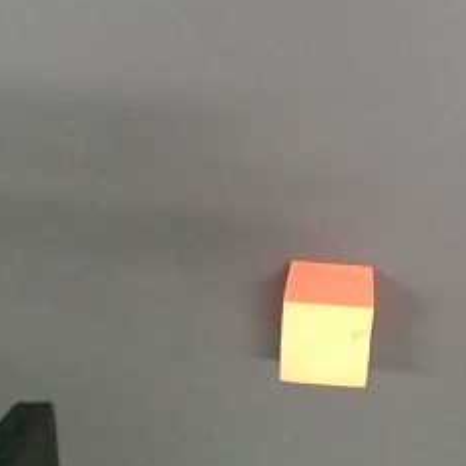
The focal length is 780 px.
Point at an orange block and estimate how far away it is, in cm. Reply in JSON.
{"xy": [328, 326], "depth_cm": 52.0}
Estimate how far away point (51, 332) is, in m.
0.597
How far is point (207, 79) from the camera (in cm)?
53.0
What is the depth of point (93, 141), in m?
0.547
